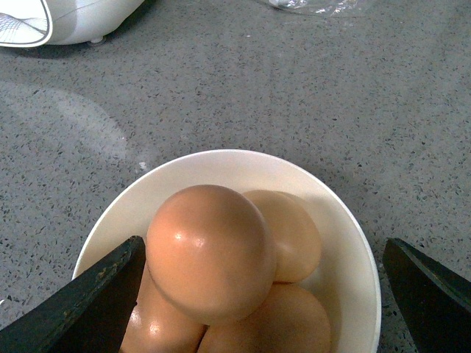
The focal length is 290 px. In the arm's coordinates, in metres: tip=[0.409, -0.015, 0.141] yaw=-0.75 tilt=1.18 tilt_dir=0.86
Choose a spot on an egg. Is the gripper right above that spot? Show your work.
Egg: pixel (210, 250)
Where the gripper would land: (259, 245)
Error right in the image: about -0.014 m
Error up in the image: about -0.009 m
Image right, in the arm's axes = (cos(yaw), sin(yaw)) = (cos(-0.75), sin(-0.75)) = (0.732, -0.682)
Image up, in the arm's axes = (-sin(yaw), cos(yaw)) = (0.682, 0.732)
Move = error right * image right + error up * image up = -0.014 * (0.732, -0.682) + (-0.009) * (0.682, 0.732) = (-0.016, 0.003) m
Goal = tip + move = (0.409, -0.015) + (-0.016, 0.003) = (0.393, -0.012) m
Length of the move = sqrt((-0.016)^2 + 0.003^2) = 0.016 m
Lined up (within 0.02 m)? 0.016 < 0.02, so yes
